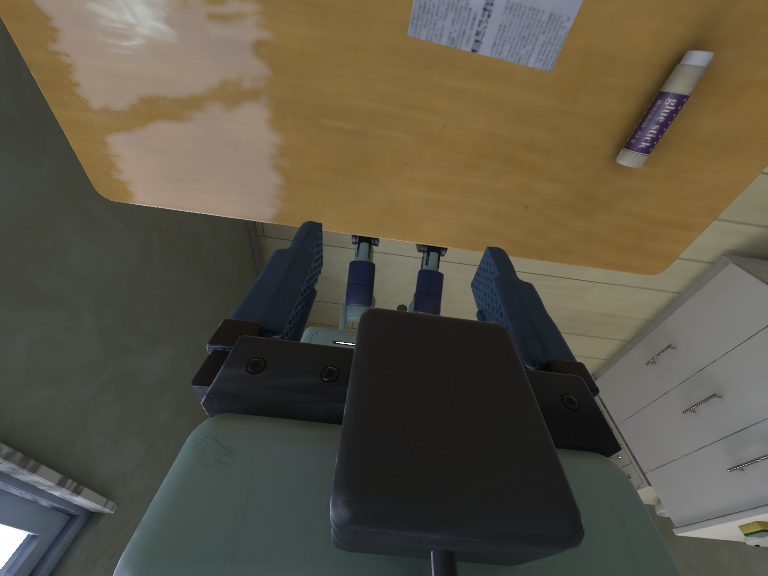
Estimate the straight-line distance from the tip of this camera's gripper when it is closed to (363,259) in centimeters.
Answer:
60.7

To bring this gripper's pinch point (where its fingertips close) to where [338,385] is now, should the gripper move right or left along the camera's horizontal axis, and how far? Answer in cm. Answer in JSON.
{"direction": "left", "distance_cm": 2.1}

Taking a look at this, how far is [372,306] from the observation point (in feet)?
2.386

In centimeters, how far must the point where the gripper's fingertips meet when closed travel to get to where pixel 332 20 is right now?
25.4

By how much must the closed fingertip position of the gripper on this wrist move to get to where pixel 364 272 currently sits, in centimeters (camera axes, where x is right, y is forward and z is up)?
(-6.1, 57.8, 2.3)

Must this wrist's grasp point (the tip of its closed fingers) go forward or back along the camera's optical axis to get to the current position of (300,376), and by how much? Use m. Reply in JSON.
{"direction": "back", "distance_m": 0.090}

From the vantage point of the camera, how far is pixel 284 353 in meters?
0.071

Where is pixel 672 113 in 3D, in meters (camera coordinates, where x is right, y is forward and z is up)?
(0.277, 0.267, 0.167)

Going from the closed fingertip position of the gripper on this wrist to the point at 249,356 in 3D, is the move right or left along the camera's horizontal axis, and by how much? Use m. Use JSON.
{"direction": "left", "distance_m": 0.043}

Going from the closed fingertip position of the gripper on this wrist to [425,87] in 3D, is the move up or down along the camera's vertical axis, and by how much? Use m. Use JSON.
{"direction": "up", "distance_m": 0.186}

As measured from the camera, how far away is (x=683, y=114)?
28.7cm

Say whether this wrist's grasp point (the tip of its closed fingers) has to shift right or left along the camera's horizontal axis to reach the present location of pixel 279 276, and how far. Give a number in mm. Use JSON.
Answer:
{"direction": "left", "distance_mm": 50}

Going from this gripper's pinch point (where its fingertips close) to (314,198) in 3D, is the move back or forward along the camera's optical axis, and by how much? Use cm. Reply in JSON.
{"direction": "forward", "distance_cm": 20.8}

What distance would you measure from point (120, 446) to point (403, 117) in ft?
3.189

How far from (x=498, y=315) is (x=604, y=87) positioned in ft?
1.017

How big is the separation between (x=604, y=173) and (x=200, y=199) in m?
0.509

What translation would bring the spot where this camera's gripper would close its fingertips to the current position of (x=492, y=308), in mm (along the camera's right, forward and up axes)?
(42, -25, -28)

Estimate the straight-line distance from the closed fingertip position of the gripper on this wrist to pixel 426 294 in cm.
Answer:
58.6

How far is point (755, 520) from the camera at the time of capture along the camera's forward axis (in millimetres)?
1049

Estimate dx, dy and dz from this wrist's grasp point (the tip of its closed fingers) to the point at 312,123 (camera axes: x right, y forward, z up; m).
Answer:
(-0.089, 0.153, 0.165)
